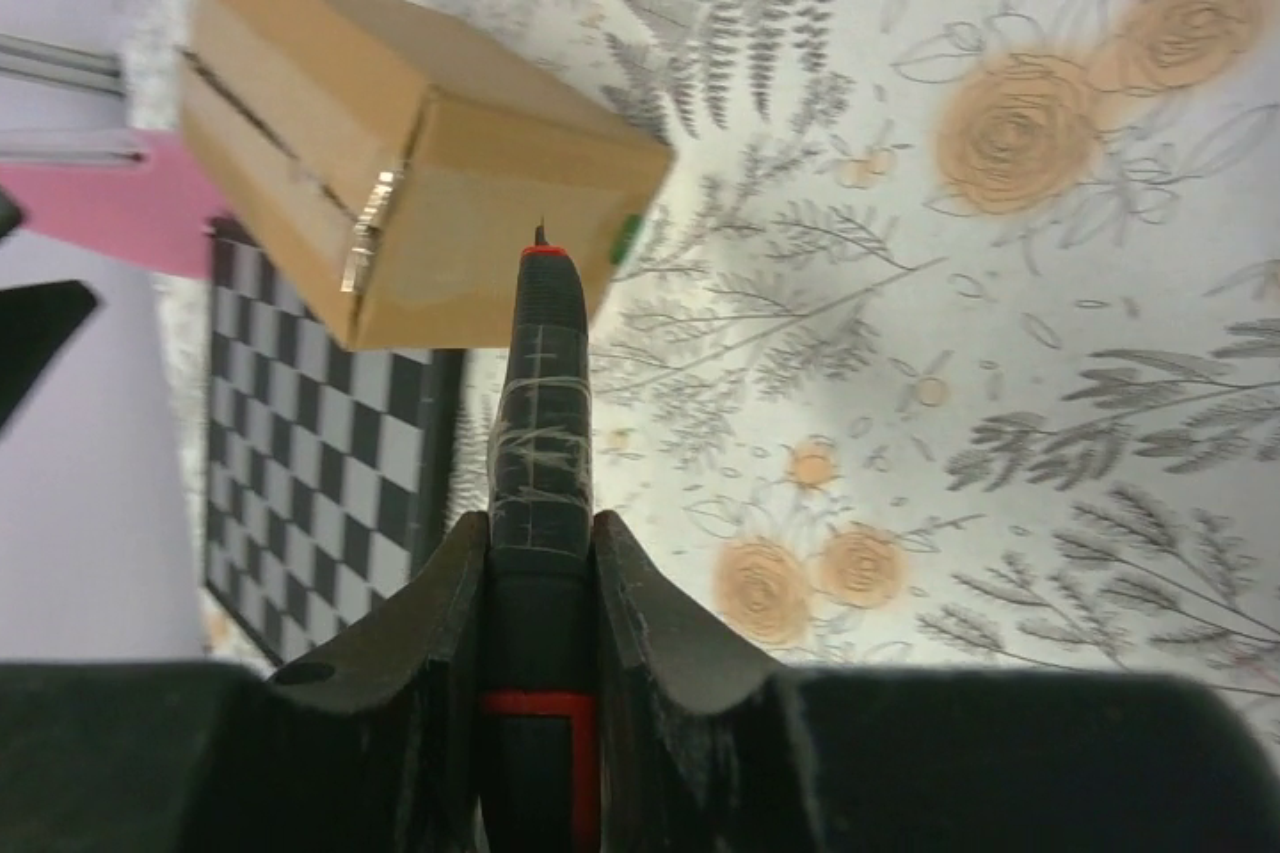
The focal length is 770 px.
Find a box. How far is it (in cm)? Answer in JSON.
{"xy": [390, 143], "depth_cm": 23.0}
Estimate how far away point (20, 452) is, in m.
0.752
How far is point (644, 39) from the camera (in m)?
0.311
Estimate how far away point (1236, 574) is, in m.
0.192
